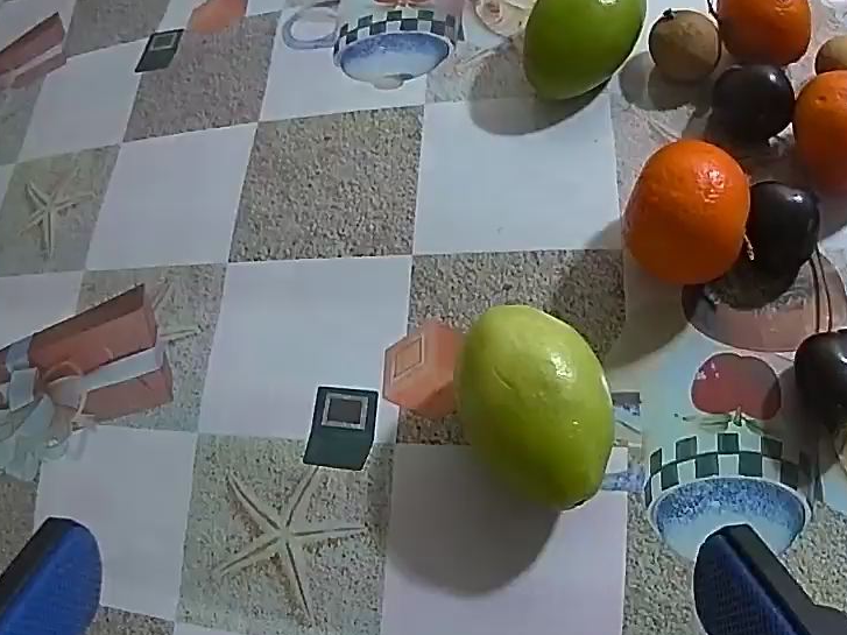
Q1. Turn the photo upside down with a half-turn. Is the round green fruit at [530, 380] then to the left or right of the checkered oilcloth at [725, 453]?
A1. Right

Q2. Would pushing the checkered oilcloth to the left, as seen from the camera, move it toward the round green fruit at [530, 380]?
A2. Yes

